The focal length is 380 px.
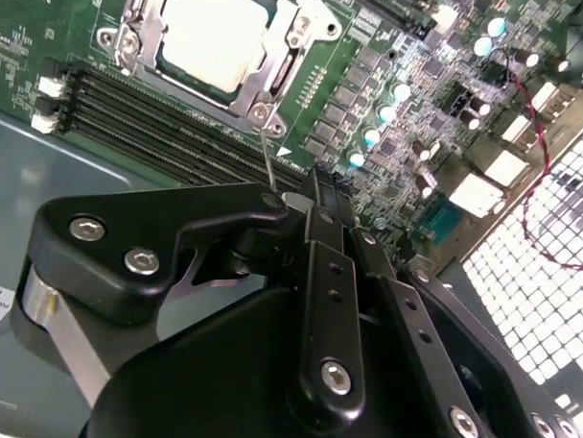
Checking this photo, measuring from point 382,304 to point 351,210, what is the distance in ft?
0.163

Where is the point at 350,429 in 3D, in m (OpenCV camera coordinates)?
(0.010, 0.035, 0.062)

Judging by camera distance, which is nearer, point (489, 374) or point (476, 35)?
point (489, 374)

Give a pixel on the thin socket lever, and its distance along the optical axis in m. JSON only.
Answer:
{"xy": [268, 156], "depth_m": 0.210}

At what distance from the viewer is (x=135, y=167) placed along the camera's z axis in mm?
217

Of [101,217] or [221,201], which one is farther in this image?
[221,201]

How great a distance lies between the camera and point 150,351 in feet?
0.203

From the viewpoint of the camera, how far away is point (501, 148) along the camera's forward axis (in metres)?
0.182

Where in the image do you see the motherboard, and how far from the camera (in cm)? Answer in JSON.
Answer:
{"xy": [412, 113], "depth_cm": 19.9}

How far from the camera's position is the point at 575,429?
8.0 cm

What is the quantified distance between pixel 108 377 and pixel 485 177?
18.4 cm

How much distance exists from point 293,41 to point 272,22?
13mm

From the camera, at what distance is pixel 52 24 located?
18.2 centimetres

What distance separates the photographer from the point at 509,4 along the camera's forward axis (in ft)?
0.564

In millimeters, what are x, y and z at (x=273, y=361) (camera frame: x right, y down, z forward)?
(-3, 26, 69)

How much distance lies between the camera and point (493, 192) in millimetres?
188

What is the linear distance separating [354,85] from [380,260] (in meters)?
0.107

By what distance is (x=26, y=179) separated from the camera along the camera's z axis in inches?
7.12

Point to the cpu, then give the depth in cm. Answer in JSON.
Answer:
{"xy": [216, 36], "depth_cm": 17.5}
